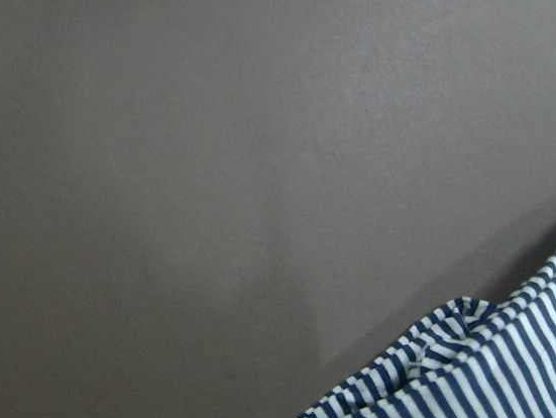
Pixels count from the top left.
(1) What's the range from the camera to the spot at pixel (372, 81) (centimeters)? Leave out the unit.
Solution: 19.3
(2) At what distance from the camera does the spot at pixel (83, 204) appear (centimeters)? Leave out the unit.
Solution: 15.8
(3) The spot at pixel (164, 344) is how far from the camera (centimeters)? Leave out the unit.
Solution: 15.8
(4) Can you tell me whether the spot at pixel (376, 237) or the spot at pixel (78, 323) is closer to the camera?
Solution: spot at pixel (78, 323)
(5) Depth of the spot at pixel (132, 16) from the viewer (centimeters)? Leave out the unit.
Solution: 17.0
(6) In the actual world, the spot at pixel (132, 16) is how far from the spot at pixel (164, 344) (centimeters)? Leave out the unit.
Solution: 11.7
